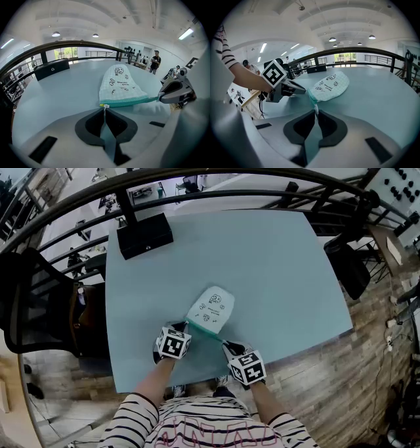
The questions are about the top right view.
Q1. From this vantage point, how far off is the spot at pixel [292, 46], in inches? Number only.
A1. 148.1

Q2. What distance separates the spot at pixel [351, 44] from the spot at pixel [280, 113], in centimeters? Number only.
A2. 694.2

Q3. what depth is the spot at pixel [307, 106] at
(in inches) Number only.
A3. 7.2

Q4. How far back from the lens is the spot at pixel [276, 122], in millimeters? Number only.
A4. 130

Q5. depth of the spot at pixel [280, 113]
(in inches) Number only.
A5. 6.5

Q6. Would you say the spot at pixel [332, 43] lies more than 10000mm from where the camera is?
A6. no

